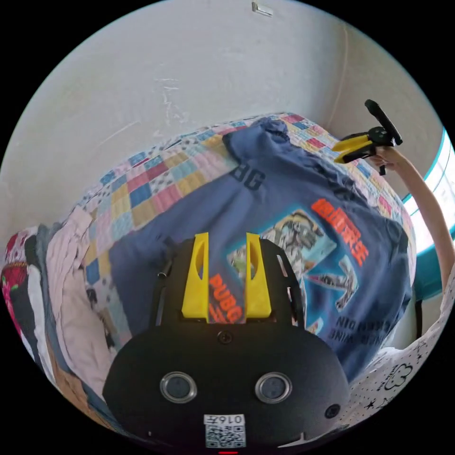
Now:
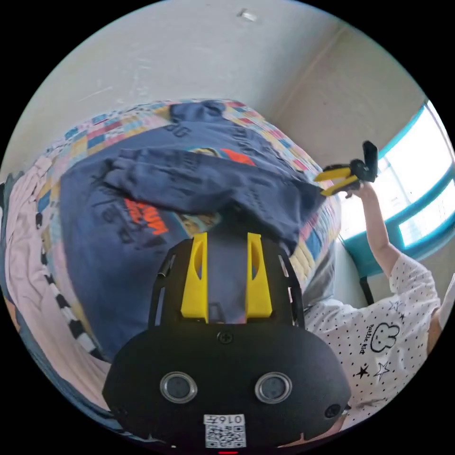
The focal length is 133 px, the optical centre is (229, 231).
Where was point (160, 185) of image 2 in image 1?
hidden
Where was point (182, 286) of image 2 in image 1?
on the gripper
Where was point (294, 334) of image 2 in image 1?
on the gripper
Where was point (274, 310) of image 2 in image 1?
on the gripper
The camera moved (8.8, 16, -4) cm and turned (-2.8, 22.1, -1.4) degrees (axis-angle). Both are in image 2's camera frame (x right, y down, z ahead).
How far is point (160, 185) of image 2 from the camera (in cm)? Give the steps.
Same point in image 1: hidden, so can't triangulate
Depth: about 22.0 cm
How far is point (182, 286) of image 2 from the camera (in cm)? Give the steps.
Same point in image 1: it moves with the camera, so can't triangulate
Depth: about 7.3 cm
